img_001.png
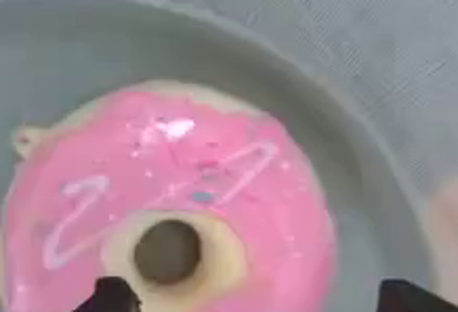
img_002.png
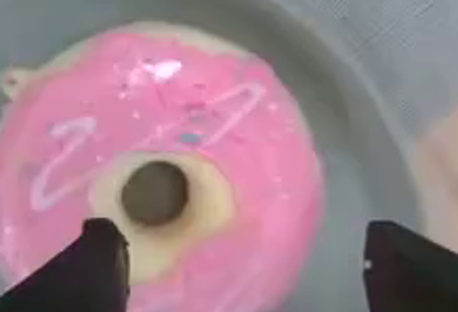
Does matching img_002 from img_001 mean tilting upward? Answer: no
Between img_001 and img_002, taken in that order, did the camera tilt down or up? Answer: down
